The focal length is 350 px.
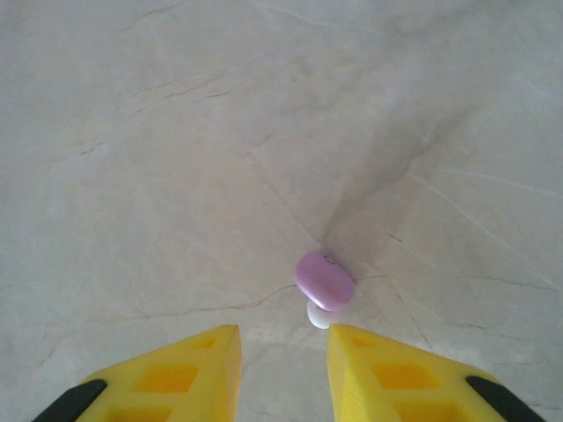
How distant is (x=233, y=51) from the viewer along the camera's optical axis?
0.123m

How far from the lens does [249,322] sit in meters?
0.141

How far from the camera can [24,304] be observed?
7.53 inches

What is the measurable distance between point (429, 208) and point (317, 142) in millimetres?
43

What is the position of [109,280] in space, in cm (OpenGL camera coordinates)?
(-8.0, -3.3, -16.5)

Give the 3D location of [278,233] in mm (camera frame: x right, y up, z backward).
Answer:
(0, -8, -129)

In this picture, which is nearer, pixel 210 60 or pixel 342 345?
pixel 342 345

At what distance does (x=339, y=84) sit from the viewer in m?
0.113

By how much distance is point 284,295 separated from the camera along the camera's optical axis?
133mm

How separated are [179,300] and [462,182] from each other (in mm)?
120

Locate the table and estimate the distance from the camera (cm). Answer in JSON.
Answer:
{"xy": [133, 176], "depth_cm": 14.9}

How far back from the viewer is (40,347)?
19.3 cm

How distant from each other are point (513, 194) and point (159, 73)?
131 mm

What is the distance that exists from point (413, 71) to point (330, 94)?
2.6cm

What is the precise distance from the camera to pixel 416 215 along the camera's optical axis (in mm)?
112

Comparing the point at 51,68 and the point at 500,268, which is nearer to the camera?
the point at 500,268

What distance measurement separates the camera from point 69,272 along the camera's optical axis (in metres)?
0.174

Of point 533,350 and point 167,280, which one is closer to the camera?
point 533,350
